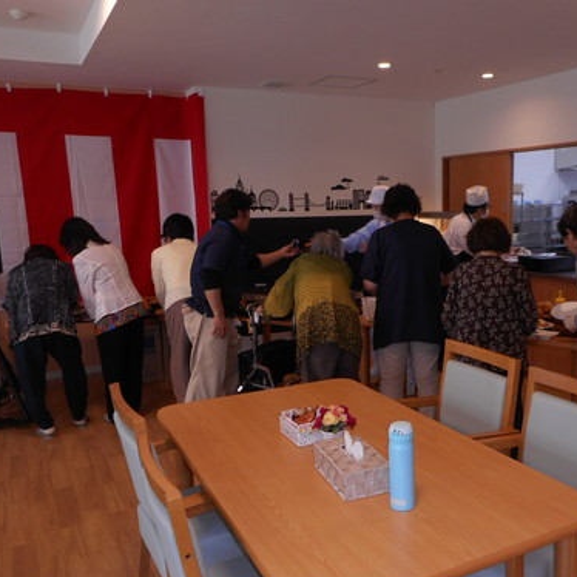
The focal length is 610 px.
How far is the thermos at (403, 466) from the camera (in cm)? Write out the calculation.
Opposite edges: (400, 421), (402, 511)
Physical size across the view ≈ 24.0 cm
Apparent size = √((402 - 400)² + (511 - 421)²) = 90 px
Distance = focal length · physical size / apparent size = 610 · 24.0 / 90 = 162.7 cm
